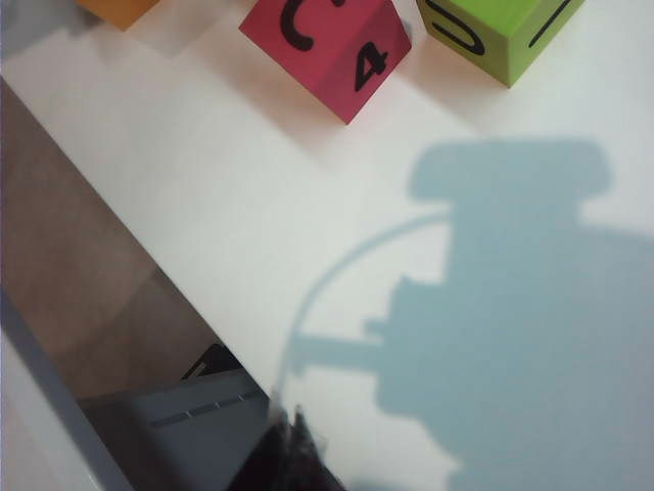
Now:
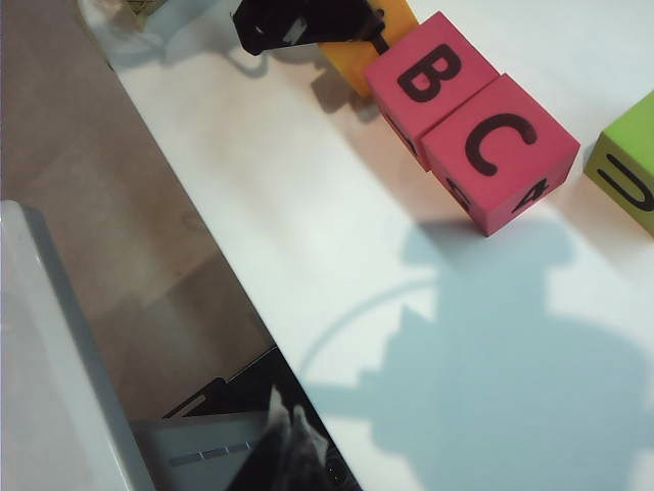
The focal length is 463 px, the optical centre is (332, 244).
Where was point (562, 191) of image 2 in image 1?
[412, 58]
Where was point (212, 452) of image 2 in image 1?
[200, 409]
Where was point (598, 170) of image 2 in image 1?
[432, 23]
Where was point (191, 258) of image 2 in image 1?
hidden
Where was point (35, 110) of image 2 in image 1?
out of view
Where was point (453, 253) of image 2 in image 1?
[318, 150]
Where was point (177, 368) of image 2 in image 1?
[178, 344]
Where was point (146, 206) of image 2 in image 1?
hidden
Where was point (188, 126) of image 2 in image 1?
[50, 82]
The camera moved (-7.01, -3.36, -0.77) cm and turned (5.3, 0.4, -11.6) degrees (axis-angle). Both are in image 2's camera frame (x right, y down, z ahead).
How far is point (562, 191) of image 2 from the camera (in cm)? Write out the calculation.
Same point in image 1: (412, 58)
Lens distortion: small
With the camera's turn undone = (412, 58) rotated by (-5.3, -0.4, 11.6) degrees = (437, 125)
Shift in x = 437 − 562 = -125 px
Pixels from centre = 437 − 332 = 105 px
Depth = (focal length × move right − pixels from centre × move ahead) ÷ shift = (463 × (-7.01) − 105 × (-0.77)) ÷ (-125) = (-3245.63 − (-80.85)) ÷ (-125) = -3164.78 ÷ (-125) = 25.3 cm
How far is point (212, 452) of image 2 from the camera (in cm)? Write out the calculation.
Same point in image 1: (200, 409)
Lens distortion: small
With the camera's turn undone = (200, 409) rotated by (-5.3, -0.4, 11.6) degrees = (156, 427)
Shift in x = 156 − 212 = -56 px
Pixels from centre = 156 − 332 = -176 px
Depth = (focal length × move right − pixels from centre × move ahead) ÷ shift = (463 × (-7.01) − (-176) × (-0.77)) ÷ (-56) = (-3245.63 − 135.52) ÷ (-56) = -3381.15 ÷ (-56) = 60.4 cm
